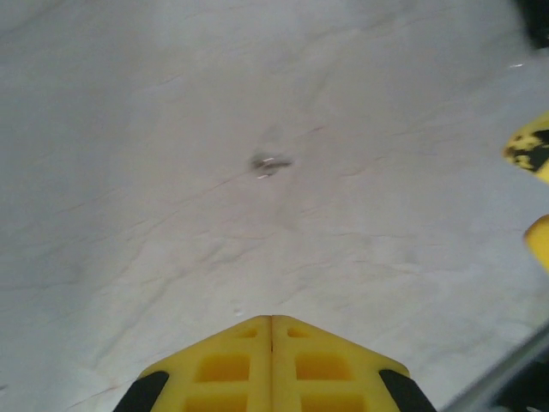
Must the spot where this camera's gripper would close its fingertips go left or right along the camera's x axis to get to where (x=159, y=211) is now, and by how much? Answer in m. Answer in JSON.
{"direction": "left", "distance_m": 0.074}

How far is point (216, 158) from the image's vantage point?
0.797ft

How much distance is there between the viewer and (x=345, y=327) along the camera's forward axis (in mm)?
275

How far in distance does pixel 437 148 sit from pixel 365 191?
0.365ft

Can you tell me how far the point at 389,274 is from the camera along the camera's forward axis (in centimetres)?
30.1

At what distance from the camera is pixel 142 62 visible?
0.745ft

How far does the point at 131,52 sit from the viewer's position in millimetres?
224

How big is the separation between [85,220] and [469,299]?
35.9cm

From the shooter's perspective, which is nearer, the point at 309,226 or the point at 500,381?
the point at 309,226

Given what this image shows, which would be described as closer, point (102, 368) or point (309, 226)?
point (102, 368)

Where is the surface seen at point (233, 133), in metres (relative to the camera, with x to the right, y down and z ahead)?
(-0.027, -0.055, 0.251)

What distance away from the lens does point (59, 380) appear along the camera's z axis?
0.621 ft

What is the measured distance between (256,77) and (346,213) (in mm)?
133

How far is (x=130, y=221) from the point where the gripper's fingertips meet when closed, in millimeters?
153

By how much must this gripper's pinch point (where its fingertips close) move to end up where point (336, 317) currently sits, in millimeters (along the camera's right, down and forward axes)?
(54, 54, 180)

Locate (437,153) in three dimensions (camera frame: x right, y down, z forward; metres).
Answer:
(0.174, -0.056, 0.346)

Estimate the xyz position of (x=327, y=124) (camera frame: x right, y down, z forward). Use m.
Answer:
(0.049, -0.070, 0.289)

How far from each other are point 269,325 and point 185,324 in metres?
0.158

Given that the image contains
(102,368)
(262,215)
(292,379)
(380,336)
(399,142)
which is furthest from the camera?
(399,142)

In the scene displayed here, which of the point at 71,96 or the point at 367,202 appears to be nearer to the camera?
the point at 71,96

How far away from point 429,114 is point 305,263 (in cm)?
21.2

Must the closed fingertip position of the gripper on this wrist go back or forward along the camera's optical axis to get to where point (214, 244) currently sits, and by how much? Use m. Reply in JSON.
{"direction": "forward", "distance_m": 0.143}

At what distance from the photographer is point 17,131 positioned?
193mm

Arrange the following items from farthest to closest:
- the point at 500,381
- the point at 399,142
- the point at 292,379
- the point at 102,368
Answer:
the point at 500,381, the point at 399,142, the point at 102,368, the point at 292,379

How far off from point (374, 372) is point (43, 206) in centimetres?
20.3

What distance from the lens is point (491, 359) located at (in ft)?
1.144

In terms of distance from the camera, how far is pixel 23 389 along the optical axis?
0.182 meters
